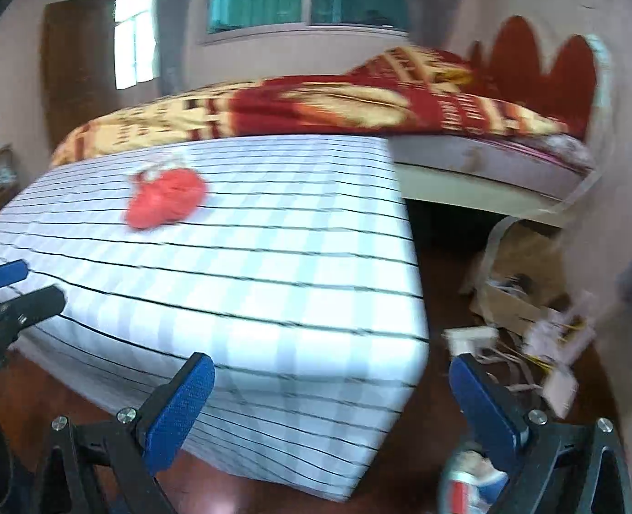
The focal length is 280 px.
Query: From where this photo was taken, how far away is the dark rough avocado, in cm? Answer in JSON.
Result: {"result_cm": null}
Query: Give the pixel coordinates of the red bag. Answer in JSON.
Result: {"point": [166, 201]}
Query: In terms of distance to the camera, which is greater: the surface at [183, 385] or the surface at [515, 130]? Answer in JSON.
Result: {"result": "surface at [515, 130]"}
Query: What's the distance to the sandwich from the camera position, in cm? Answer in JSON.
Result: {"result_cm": null}
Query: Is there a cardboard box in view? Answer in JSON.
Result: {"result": true}
